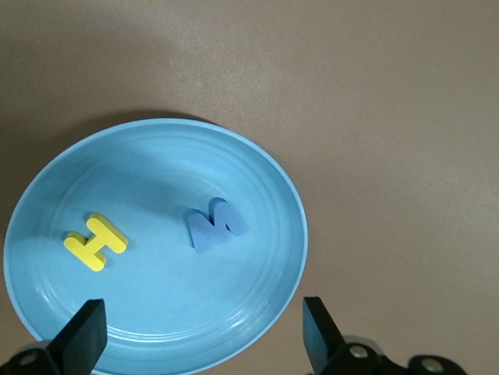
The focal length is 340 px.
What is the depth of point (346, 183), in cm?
26.5
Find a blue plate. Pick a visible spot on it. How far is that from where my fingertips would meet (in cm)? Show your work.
Where the fingertips would meet: pixel (205, 302), depth ≈ 16.4 cm
Blue plate: pixel (185, 308), depth ≈ 25.9 cm
Ahead = object depth − fingertip depth = 25.9 − 16.4 = 9.5 cm
Right of the fingertips ≈ -2.1 cm
Down from the fingertips ≈ 3.9 cm
Straight-line distance = √(ahead² + right² + down²) = √(9.5² + (-2.1)² + 3.9²) = 10.5 cm
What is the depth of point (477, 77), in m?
0.262
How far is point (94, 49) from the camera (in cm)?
19.4
